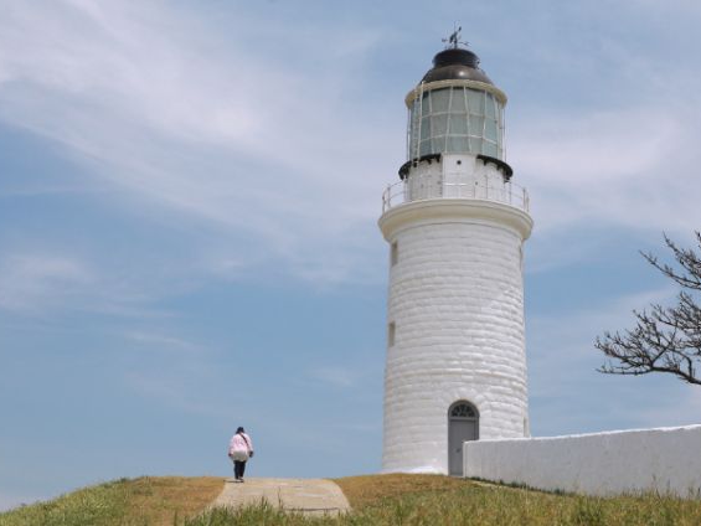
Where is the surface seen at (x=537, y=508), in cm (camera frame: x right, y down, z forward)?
(216, 282, 1156)

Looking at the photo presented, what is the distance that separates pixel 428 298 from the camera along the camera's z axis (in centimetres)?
2556

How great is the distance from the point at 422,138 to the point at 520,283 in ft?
16.2

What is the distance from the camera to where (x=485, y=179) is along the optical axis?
27.2 meters

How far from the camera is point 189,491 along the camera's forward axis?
18286mm

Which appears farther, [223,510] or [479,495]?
[479,495]

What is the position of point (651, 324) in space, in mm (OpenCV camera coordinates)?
(4531, 922, 15065)

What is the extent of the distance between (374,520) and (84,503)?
23.7 feet

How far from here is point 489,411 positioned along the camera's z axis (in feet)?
81.5

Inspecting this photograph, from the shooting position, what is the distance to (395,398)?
2552cm

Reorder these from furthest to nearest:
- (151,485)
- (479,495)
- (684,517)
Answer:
(151,485) > (479,495) > (684,517)

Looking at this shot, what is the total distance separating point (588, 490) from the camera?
748 inches

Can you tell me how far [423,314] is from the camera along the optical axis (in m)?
25.5

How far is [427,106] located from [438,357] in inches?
293

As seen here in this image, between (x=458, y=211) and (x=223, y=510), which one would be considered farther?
(x=458, y=211)

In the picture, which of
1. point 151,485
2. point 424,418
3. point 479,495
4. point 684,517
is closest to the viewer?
point 684,517

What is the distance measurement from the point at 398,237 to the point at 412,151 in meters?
2.66

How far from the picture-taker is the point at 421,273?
85.0 ft

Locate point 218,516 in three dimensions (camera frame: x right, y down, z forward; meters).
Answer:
(-1.49, 2.87, 11.40)

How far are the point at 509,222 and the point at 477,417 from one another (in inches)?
210

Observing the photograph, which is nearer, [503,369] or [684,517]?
[684,517]

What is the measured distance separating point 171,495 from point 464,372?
9.35 metres

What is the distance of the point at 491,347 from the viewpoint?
82.8 ft
